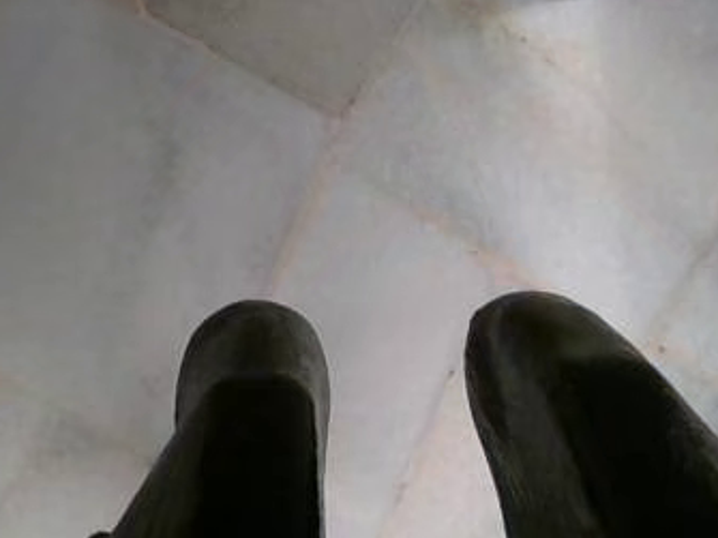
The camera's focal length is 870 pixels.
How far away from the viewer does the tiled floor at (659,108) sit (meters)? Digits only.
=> 0.669
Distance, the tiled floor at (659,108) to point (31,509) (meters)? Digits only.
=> 0.555
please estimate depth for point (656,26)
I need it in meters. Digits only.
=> 0.671
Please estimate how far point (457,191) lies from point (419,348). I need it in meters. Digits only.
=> 0.119
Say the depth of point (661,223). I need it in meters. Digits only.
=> 0.666
